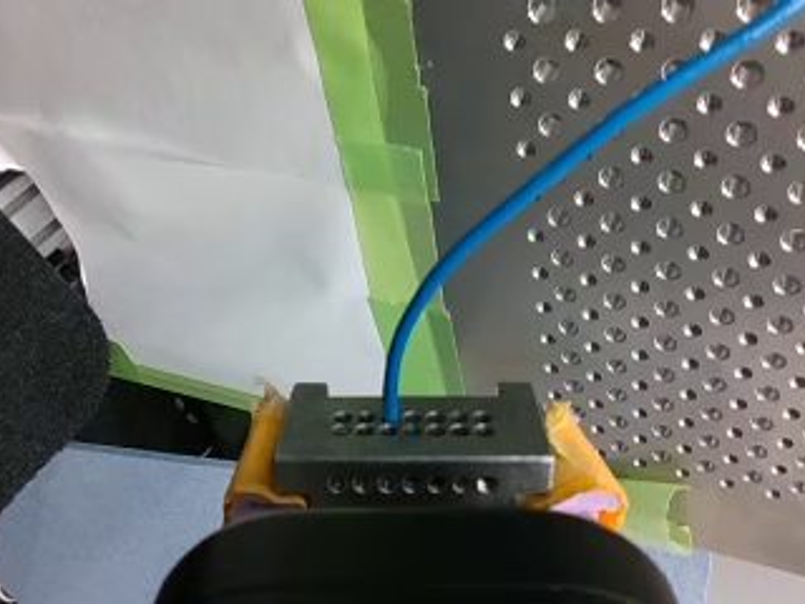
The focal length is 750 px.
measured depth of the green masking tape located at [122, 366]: 0.583 m
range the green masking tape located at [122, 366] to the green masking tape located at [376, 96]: 0.380 m
